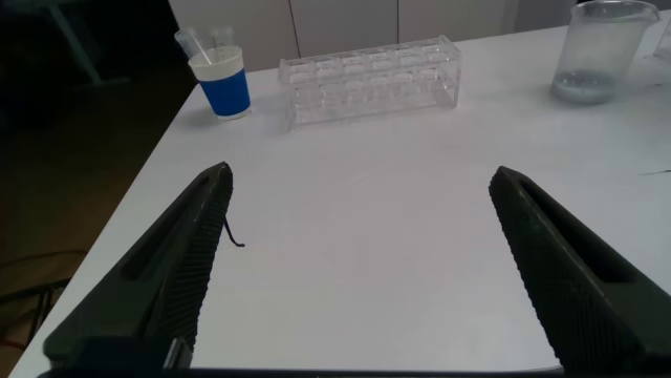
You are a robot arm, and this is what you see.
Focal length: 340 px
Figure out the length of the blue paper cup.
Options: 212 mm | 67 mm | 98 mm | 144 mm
98 mm

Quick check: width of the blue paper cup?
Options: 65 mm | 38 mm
65 mm

